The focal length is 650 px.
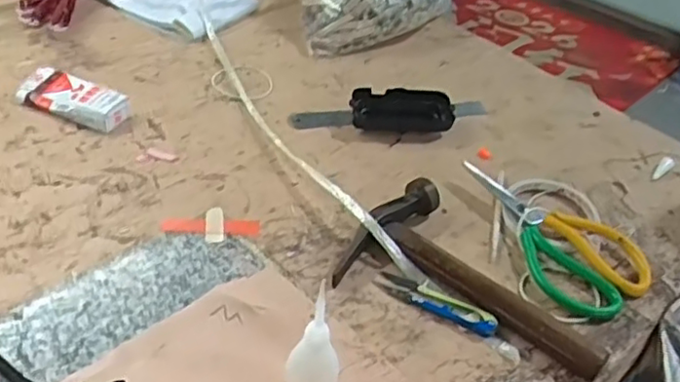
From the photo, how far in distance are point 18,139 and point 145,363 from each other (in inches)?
12.35

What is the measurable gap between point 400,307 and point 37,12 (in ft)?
1.850

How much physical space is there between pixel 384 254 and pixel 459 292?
0.070 metres

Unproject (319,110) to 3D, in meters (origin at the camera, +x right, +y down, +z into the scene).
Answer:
(-0.023, -0.087, 0.704)

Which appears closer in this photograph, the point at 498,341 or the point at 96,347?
the point at 96,347

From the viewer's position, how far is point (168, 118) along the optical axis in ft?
2.251

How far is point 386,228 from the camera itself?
1.854 ft

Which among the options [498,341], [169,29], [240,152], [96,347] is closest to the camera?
[96,347]

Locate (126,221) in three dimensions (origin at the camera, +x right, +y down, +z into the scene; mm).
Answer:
(-186, 27, 570)

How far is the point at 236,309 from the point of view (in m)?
0.479

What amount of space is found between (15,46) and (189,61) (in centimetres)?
20.0

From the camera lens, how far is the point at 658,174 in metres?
0.690

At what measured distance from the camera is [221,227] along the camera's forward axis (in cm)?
55.0

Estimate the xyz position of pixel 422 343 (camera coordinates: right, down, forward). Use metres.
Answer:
(0.063, 0.116, 0.499)

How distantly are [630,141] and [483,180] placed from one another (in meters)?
0.212

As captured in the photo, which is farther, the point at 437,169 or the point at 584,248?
the point at 437,169

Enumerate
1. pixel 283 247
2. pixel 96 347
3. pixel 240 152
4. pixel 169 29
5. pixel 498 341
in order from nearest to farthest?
pixel 96 347, pixel 498 341, pixel 283 247, pixel 240 152, pixel 169 29

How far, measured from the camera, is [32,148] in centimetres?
62.6

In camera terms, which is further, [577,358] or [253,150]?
[253,150]

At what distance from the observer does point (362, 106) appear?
0.707m

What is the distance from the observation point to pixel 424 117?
0.713 m

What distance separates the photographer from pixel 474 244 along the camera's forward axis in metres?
0.591

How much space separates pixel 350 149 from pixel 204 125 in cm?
15.6
